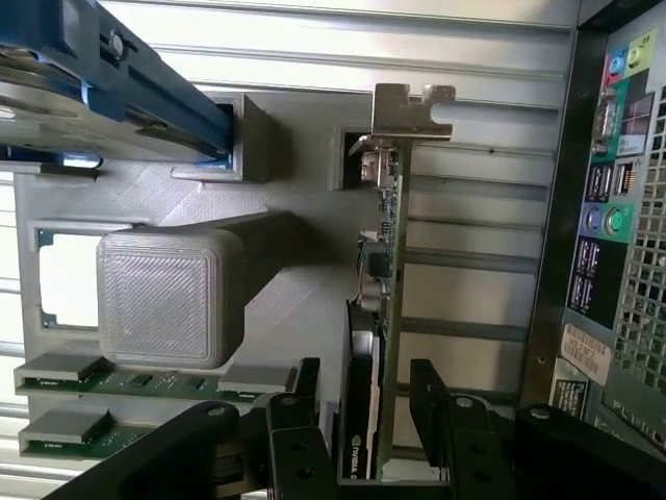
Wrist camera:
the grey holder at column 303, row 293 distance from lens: 23 centimeters.
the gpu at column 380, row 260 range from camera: 15 centimeters.
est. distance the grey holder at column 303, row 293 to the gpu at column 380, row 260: 8 centimeters.
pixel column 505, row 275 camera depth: 23 centimeters.
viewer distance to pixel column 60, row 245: 21 centimeters.
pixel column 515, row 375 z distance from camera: 23 centimeters.
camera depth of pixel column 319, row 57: 22 centimeters.
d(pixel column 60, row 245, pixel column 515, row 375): 26 centimeters.
